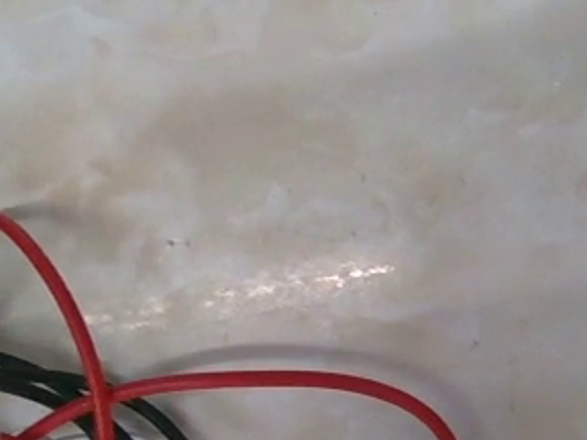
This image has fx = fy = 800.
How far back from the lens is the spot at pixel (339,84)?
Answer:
16.5 cm
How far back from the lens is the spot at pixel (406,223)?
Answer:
16.2 cm
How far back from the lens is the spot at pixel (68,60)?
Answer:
18.0 cm
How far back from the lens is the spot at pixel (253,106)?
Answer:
17.0 cm
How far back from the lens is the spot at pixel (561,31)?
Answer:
15.3 cm
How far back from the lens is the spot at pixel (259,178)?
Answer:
17.0 cm
